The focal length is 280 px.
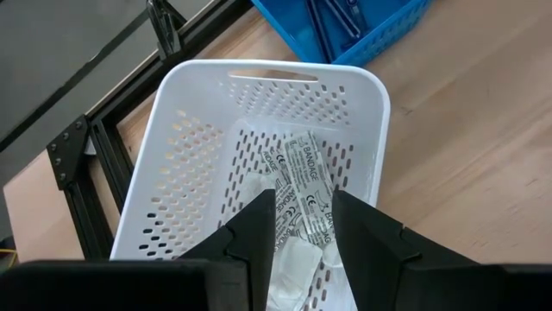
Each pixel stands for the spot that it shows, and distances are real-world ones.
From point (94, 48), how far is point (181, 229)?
1919 mm

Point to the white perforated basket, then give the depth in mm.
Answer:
(362, 104), 171 mm

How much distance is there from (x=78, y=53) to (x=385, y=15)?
81.22 inches

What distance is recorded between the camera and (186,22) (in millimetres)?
295

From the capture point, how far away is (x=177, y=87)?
0.192m

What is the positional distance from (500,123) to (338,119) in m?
0.113

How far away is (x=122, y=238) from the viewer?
0.178 metres

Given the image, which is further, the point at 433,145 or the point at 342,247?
the point at 433,145

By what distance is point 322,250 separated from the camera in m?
0.205

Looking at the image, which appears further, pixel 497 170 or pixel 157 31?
pixel 157 31

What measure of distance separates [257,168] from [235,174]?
2.1cm

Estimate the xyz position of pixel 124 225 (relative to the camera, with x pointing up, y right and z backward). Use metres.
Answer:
(-0.043, -0.098, -0.178)

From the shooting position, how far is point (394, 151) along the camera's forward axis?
21.5 centimetres

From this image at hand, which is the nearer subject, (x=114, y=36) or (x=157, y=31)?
(x=157, y=31)

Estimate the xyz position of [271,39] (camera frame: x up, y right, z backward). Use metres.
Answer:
(0.115, -0.006, -0.270)

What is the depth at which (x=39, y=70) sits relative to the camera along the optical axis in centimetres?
180.7

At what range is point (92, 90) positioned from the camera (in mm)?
1614

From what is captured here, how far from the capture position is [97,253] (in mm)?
266
